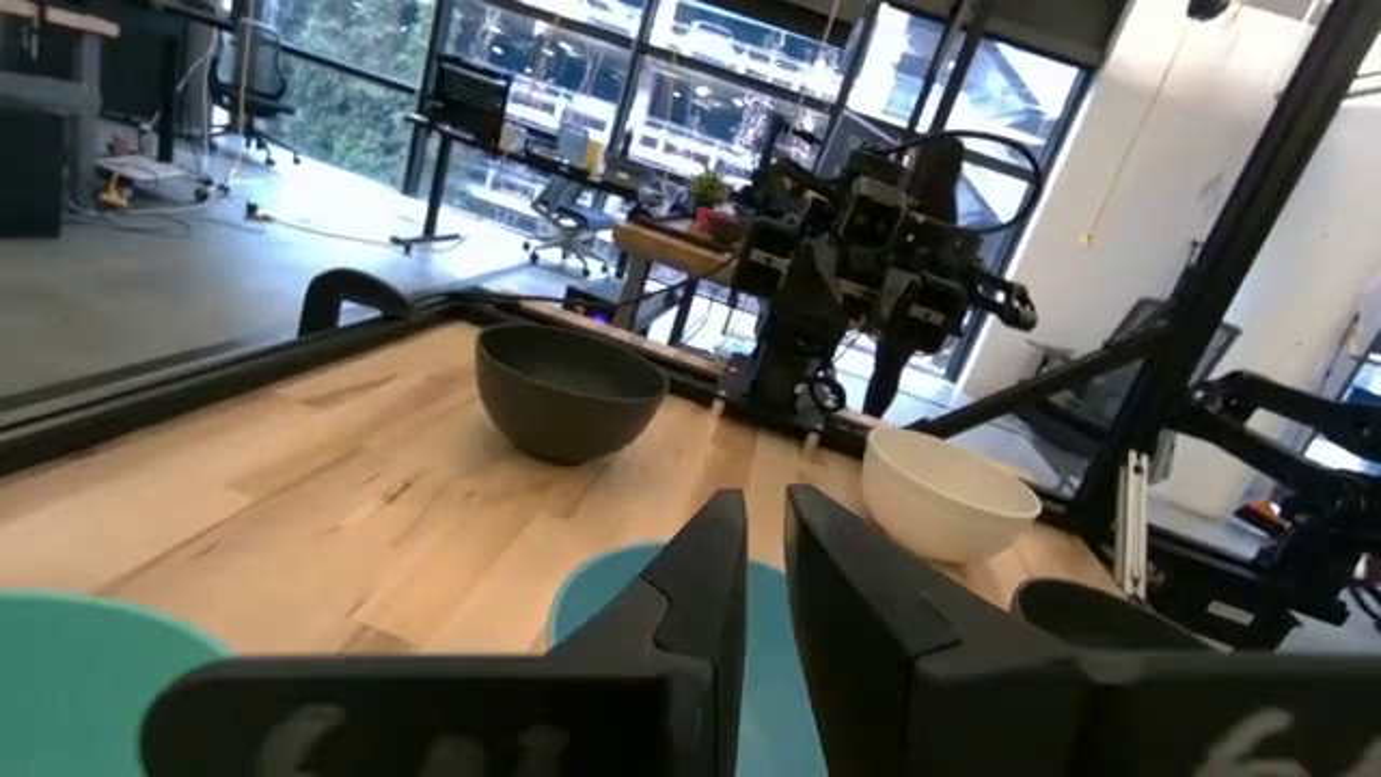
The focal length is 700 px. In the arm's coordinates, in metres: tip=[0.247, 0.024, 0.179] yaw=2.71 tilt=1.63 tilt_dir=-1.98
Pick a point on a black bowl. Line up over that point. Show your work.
Black bowl: pixel (544, 413)
Where the gripper would land: below the picture
Offset right in the picture ≈ -0.082 m
Offset up in the picture ≈ 0.364 m
Picture right, in the arm's axes = (cos(yaw), sin(yaw)) = (cos(2.71), sin(2.71)) = (-0.908, 0.418)
Picture up, in the arm's axes = (-sin(yaw), cos(yaw)) = (-0.418, -0.908)
Move = offset right × picture right + offset up × picture up = -0.082 × (-0.908, 0.418) + 0.364 × (-0.418, -0.908) = (-0.078, -0.365) m
Target = tip + move = (0.247, 0.024) + (-0.078, -0.365) = (0.169, -0.341) m
Distance to move = √((-0.078)² + (-0.365)²) = 0.373 m
Lined up before moving (within 0.02 m)? 0.373 ≥ 0.02, so no
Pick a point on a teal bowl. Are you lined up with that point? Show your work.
Teal bowl: pixel (780, 743)
Where the gripper would land: below the picture
Offset right in the picture ≈ 0.086 m
Offset up in the picture ≈ 0.161 m
Picture right, in the arm's axes = (cos(yaw), sin(yaw)) = (cos(2.71), sin(2.71)) = (-0.908, 0.418)
Picture up, in the arm's axes = (-sin(yaw), cos(yaw)) = (-0.418, -0.908)
Move = offset right × picture right + offset up × picture up = 0.086 × (-0.908, 0.418) + 0.161 × (-0.418, -0.908) = (-0.145, -0.110) m
Target = tip + move = (0.247, 0.024) + (-0.145, -0.110) = (0.102, -0.086) m
Distance to move = √((-0.145)² + (-0.110)²) = 0.182 m
Lined up (within 0.02 m)? 0.182 ≥ 0.02, so no
